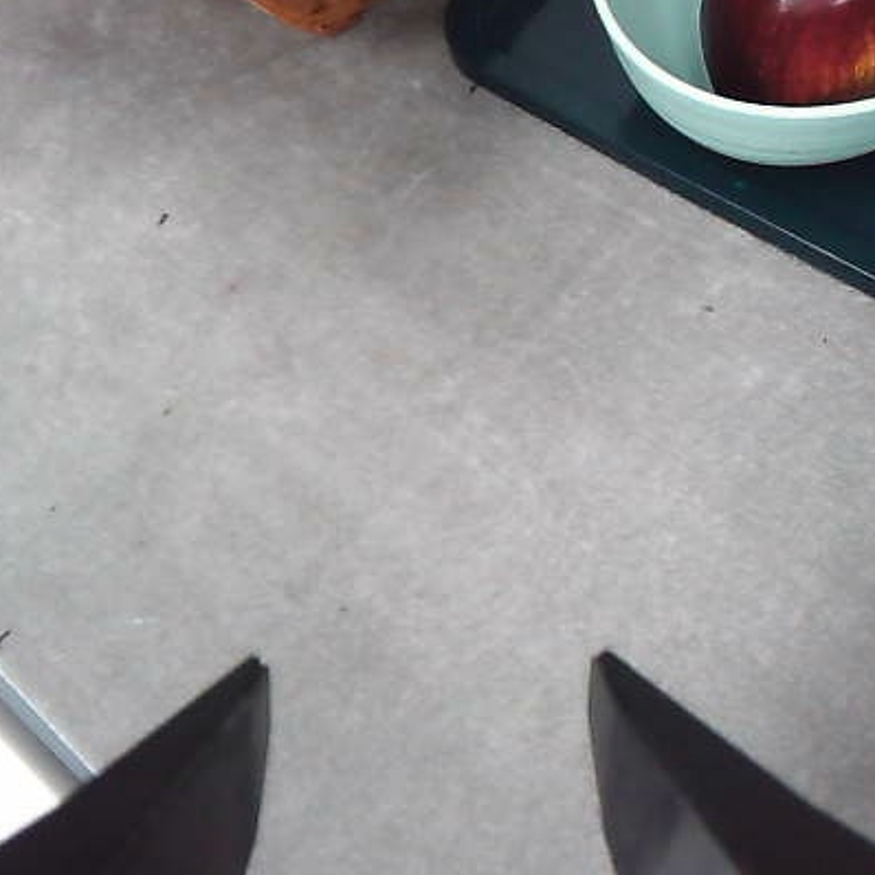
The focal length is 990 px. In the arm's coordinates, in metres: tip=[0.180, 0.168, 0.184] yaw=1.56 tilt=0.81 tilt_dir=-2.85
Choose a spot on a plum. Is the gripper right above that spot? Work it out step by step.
Plum: at (814, 9)
Where the gripper would land: (599, 787)
Offset right in the image ~ 0.075 m
Offset up in the image ~ 0.192 m
Image right, in the arm's axes = (cos(yaw), sin(yaw)) = (cos(1.56), sin(1.56)) = (0.011, 1.000)
Image up, in the arm's axes = (-sin(yaw), cos(yaw)) = (-1.000, 0.011)
Move = offset right * image right + offset up * image up = 0.075 * (0.011, 1.000) + 0.192 * (-1.000, 0.011) = (-0.191, 0.077) m
Target = tip + move = (0.180, 0.168) + (-0.191, 0.077) = (-0.011, 0.245) m
Distance to move = sqrt((-0.191)**2 + 0.077**2) = 0.206 m
Lined up (within 0.02 m)? 0.206 >= 0.02, so no
